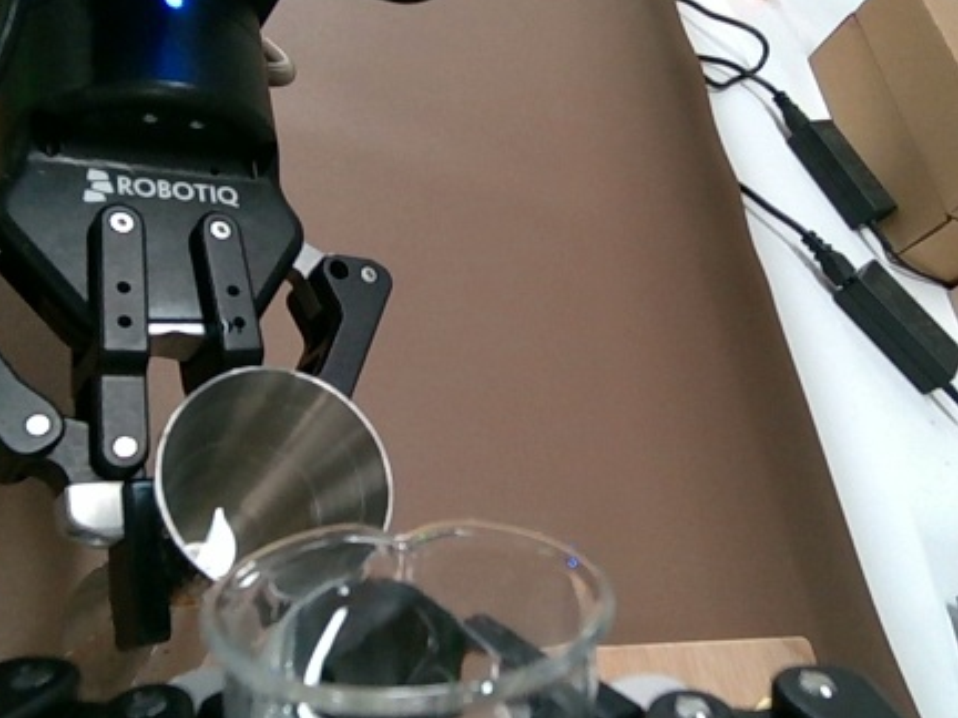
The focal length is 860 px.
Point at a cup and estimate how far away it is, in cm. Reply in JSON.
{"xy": [413, 672], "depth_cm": 14.1}
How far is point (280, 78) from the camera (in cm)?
28.3
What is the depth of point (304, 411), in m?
0.191
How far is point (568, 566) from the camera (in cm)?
16.0
